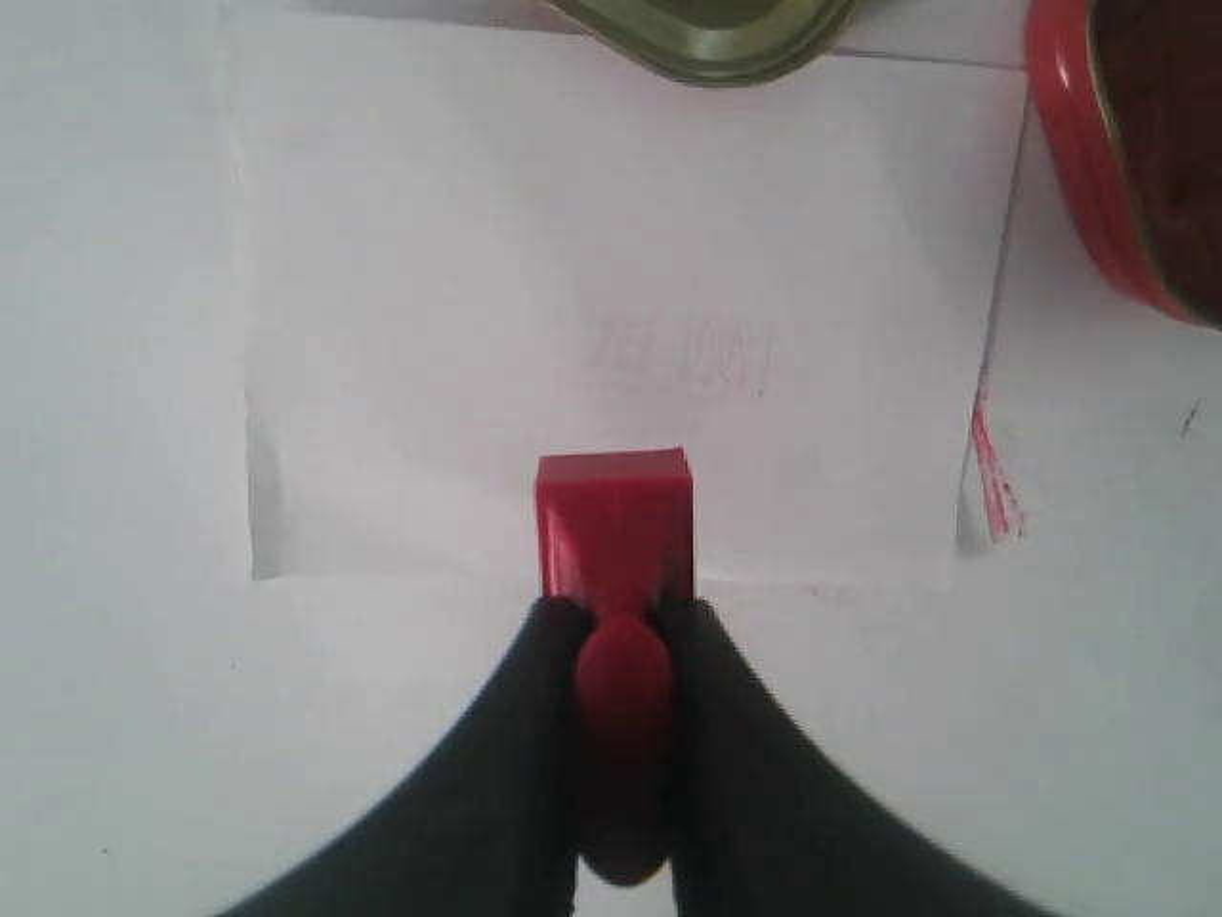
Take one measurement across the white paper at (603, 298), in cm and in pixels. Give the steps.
Physical span ≈ 14.1 cm
Edges: (249, 293), (989, 304)
Apparent span = √((989 − 249)² + (304 − 293)²) = 740 px
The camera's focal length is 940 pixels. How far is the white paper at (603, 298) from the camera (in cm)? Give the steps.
Distance from the camera = focal length × physical span / apparent span = 940 × 14.1 / 740 = 17.9 cm
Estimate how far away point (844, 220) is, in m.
0.179
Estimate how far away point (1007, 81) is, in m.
0.174
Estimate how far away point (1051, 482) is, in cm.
19.7
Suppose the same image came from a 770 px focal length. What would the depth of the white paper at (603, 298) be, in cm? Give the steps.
Distance from the camera = focal length × physical span / apparent span = 770 × 14.1 / 740 = 14.7 cm
